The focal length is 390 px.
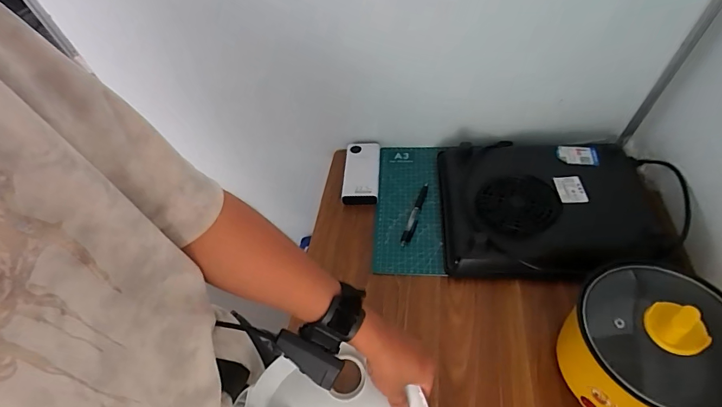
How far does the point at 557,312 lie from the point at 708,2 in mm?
445

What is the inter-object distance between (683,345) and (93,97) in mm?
554

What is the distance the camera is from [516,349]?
55.1 cm

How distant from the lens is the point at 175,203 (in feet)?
0.992

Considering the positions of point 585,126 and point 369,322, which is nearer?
point 369,322

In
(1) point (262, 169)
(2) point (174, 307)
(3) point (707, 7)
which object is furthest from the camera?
(1) point (262, 169)

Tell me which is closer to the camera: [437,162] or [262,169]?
[437,162]

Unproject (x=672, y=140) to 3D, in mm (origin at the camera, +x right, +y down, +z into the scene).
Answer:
(578, -117, 725)

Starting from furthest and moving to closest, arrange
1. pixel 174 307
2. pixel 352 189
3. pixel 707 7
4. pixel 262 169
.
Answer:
1. pixel 262 169
2. pixel 352 189
3. pixel 707 7
4. pixel 174 307

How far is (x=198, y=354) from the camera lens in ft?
0.981

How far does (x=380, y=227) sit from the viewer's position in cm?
69.7

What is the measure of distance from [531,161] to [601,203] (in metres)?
0.132

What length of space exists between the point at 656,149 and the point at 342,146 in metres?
0.606

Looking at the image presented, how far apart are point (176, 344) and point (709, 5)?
71.7cm

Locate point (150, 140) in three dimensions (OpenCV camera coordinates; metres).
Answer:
(-0.154, -0.046, 0.285)

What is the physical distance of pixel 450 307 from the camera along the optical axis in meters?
0.589

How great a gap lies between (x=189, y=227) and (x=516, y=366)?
46.4 cm

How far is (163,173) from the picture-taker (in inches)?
11.52

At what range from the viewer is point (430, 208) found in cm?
71.6

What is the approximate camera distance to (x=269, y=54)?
746 millimetres

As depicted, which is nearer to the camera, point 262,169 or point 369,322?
point 369,322

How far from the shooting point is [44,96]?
0.743 feet

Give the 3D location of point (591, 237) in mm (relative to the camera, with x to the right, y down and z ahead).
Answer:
(337, 50, 572)
